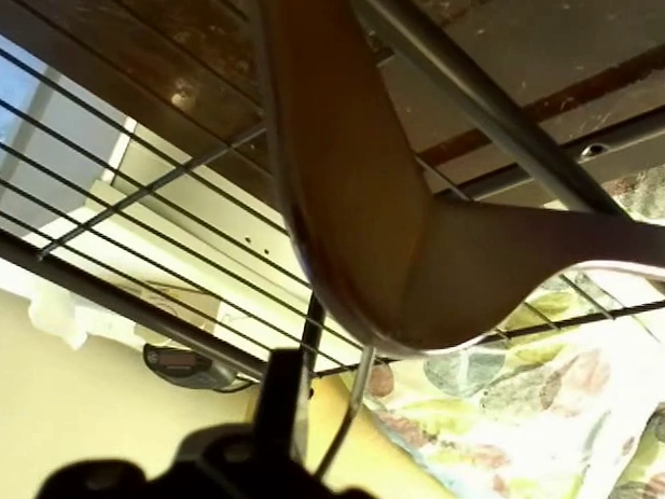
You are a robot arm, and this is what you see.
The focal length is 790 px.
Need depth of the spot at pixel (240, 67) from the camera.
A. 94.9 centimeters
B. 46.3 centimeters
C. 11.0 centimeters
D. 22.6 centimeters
B.
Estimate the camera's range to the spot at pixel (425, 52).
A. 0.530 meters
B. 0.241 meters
B.
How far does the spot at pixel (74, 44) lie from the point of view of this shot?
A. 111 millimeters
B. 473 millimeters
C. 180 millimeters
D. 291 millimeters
B.
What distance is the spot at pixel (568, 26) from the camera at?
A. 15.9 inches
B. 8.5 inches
A.
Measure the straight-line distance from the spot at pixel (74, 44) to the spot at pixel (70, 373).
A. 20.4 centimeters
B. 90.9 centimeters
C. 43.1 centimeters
B.
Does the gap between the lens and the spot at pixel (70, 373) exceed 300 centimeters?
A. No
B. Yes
A.
